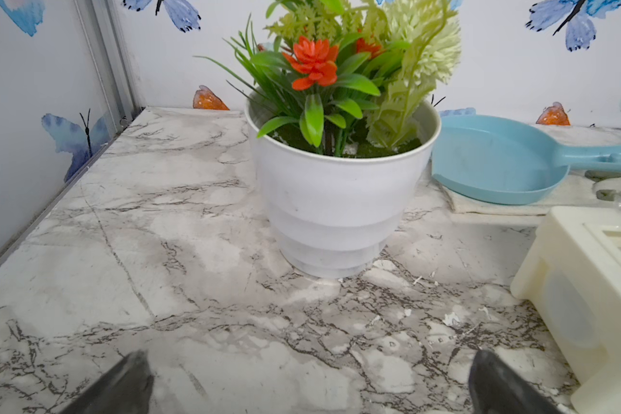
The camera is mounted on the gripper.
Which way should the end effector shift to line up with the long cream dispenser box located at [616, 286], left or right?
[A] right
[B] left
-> A
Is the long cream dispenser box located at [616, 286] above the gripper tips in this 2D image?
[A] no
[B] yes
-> B
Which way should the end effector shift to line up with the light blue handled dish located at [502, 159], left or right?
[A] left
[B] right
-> B
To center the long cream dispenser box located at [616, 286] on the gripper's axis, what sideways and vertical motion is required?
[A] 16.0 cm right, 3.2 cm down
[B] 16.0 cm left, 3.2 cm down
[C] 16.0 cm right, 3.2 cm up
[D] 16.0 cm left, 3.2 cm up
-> A
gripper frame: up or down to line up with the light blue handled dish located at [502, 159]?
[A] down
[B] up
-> A
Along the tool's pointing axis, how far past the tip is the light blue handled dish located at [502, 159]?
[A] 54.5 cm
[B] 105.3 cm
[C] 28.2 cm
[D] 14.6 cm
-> C
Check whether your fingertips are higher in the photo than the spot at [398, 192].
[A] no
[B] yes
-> A
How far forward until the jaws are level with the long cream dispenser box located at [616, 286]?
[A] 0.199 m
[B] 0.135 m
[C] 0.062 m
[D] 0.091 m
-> C
